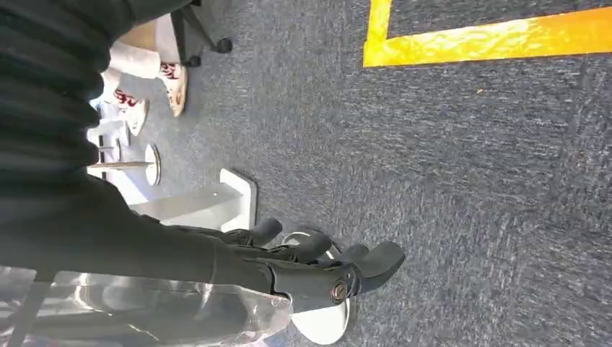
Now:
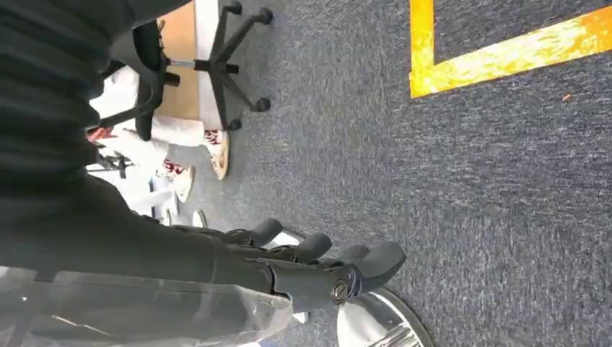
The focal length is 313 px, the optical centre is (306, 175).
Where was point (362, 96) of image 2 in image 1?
[321, 56]
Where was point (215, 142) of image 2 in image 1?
[172, 76]
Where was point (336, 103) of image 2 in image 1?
[296, 57]
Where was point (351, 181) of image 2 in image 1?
[302, 136]
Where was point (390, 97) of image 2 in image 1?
[344, 62]
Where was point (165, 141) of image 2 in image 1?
[117, 69]
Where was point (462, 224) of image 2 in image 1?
[387, 185]
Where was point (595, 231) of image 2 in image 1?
[477, 201]
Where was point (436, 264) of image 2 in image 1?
[364, 216]
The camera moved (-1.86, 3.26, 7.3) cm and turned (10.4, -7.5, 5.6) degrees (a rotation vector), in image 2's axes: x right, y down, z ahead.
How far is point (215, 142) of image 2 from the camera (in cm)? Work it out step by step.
Match in image 1: (172, 76)
Lens distortion: small
Corrected for the turn = (172, 76) rotated by (-10.4, 7.5, -5.6) degrees = (216, 149)
Shift in y = 149 - 142 = 7 px, too small to triangulate
Estimated depth ≈ 179.2 cm
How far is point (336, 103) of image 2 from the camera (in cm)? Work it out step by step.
Match in image 1: (296, 57)
Lens distortion: small
Corrected for the turn = (296, 57) rotated by (-10.4, 7.5, -5.6) degrees = (328, 118)
Shift in y = 118 - 103 = 15 px
Pixels from centre = 118 - 175 = -57 px
Depth = (focal length · move down - pixels from centre · move ahead) / shift = (313 · 3.26 - (-57) · 7.3) / 15 = (1020.38 - (-416.1)) / 15 = 1436.48 / 15 = 95.8 cm
